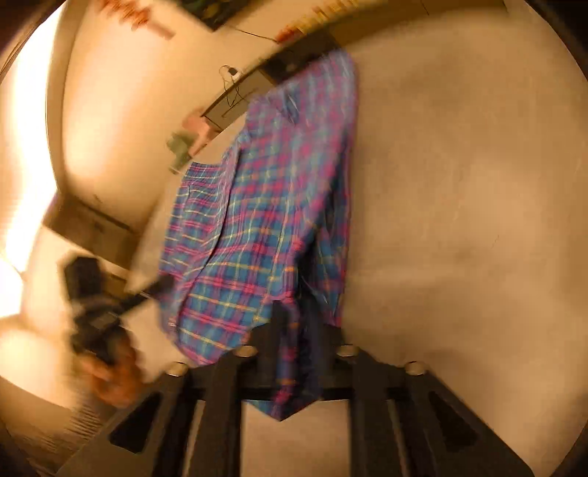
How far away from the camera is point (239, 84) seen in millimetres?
1169

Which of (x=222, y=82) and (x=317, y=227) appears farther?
(x=222, y=82)

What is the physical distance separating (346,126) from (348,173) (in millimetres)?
49

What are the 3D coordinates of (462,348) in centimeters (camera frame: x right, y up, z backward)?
(6.8, -4.0, -6.7)

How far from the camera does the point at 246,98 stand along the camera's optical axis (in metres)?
1.27

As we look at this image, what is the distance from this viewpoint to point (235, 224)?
19.6cm

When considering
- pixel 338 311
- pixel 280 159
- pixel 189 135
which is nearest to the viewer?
pixel 338 311

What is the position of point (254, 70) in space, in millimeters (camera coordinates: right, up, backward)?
(-244, 1104, -1068)

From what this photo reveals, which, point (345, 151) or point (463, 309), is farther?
point (345, 151)

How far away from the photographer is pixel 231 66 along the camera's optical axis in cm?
129.0

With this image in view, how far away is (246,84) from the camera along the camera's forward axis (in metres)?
1.17

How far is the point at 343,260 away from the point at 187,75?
2.12 m

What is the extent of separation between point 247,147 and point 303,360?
234mm

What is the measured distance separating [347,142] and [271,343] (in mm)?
144

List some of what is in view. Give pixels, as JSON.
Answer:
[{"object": "shirt", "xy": [265, 220]}]

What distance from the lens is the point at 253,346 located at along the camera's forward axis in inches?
3.17

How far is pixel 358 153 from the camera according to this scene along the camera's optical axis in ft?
0.48

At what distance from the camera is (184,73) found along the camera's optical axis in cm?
131.4
